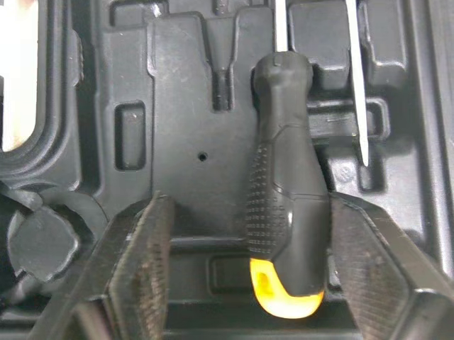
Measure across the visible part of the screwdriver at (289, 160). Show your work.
True size ≈ 8.7 cm
Opposite edges: (282, 316), (295, 53)
Apparent size = √((295 − 282)² + (316 − 53)²) = 263 px
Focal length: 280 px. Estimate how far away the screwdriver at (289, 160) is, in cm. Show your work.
Depth = focal length × true size ÷ apparent size = 280 × 8.7 ÷ 263 = 9.3 cm
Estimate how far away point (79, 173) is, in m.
0.110
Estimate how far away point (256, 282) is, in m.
0.090
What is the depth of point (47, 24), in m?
0.110
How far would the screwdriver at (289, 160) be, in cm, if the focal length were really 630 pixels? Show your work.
Depth = focal length × true size ÷ apparent size = 630 × 8.7 ÷ 263 = 20.8 cm
